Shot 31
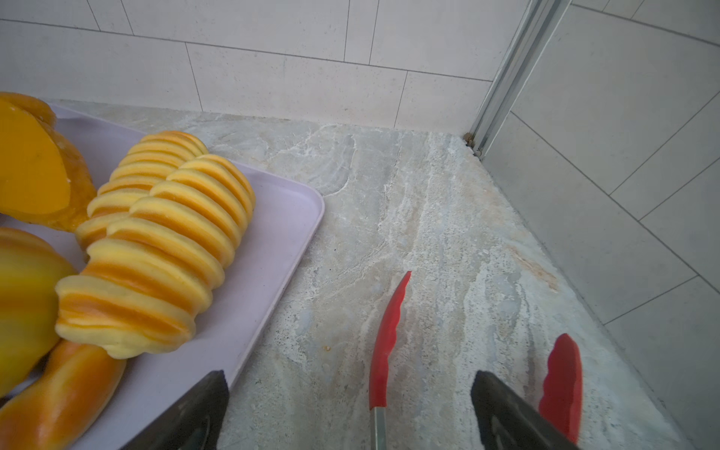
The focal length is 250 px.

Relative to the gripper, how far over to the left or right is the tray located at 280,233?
2.3 in to the left
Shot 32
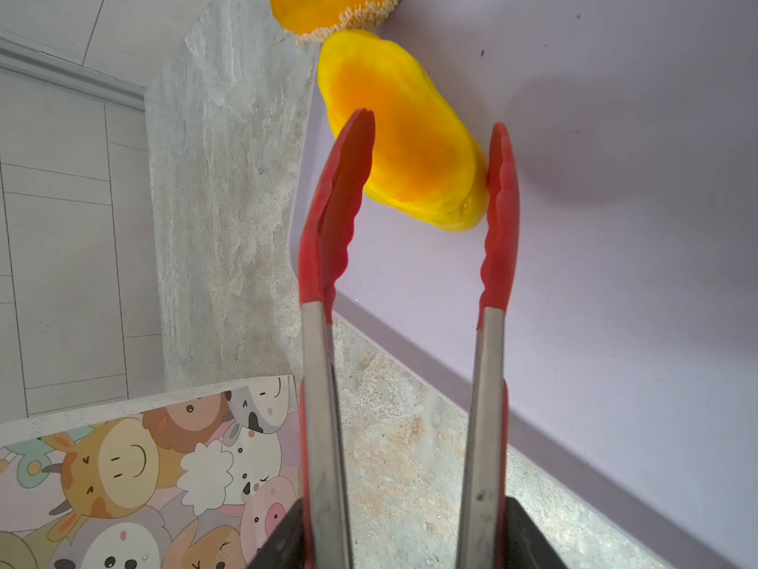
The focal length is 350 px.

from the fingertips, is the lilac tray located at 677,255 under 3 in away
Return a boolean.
False
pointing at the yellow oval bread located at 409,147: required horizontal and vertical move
0.2 in to the right, 3.2 in up
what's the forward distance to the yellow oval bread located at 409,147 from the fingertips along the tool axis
4.5 in
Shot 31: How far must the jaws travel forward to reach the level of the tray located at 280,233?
5.9 in
